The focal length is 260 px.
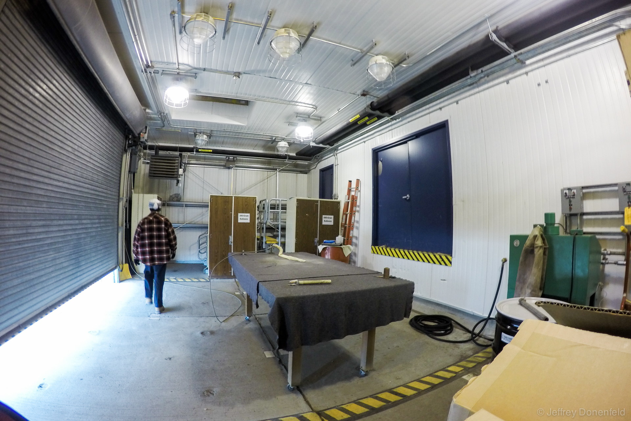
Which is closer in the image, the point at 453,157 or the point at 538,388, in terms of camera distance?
the point at 538,388

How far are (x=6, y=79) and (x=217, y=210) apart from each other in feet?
13.3

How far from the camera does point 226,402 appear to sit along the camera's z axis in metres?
1.90

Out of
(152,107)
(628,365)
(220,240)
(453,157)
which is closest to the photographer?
(628,365)

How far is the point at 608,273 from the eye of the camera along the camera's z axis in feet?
8.25

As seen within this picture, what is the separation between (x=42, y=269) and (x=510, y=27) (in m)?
5.48

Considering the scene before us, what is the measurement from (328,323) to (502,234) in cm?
271

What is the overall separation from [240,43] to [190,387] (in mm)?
3668

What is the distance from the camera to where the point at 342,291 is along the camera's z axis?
202 cm

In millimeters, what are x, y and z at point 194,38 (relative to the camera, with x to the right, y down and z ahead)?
(-1254, -1783, 2695)

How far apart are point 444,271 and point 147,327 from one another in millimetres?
4168

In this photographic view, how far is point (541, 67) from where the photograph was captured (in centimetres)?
299

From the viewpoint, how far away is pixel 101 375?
2168mm

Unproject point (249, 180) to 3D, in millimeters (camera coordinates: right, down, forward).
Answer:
(-2117, -951, 8297)

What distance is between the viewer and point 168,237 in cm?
388

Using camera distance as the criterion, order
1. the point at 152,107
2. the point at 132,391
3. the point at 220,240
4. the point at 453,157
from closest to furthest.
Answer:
the point at 132,391 < the point at 453,157 < the point at 152,107 < the point at 220,240

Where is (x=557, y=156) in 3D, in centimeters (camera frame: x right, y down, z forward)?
(266, -59, 285)

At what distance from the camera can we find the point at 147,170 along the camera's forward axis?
7.40 m

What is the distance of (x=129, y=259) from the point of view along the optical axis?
5.89 m

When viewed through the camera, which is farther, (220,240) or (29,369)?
(220,240)

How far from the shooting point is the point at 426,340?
304 cm

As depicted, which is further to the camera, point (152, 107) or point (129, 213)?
point (129, 213)

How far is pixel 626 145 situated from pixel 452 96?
2071mm
